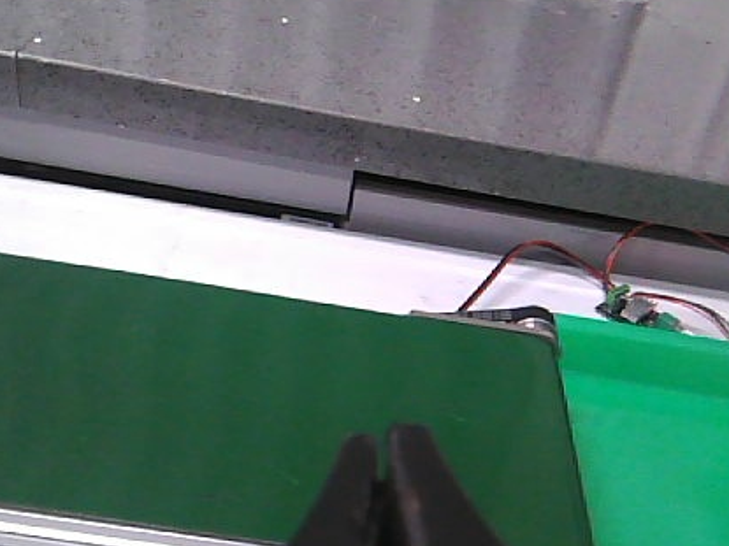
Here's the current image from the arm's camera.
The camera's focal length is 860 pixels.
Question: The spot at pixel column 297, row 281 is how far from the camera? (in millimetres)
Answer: 571 millimetres

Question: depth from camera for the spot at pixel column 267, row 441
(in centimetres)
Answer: 35.6 centimetres

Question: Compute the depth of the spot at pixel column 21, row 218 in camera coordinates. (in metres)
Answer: 0.582 metres

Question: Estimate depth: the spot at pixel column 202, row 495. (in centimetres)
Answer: 32.9 centimetres

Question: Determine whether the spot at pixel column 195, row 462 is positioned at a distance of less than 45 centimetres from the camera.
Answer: yes

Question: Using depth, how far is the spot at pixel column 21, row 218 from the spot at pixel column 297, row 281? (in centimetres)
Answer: 18.9 centimetres

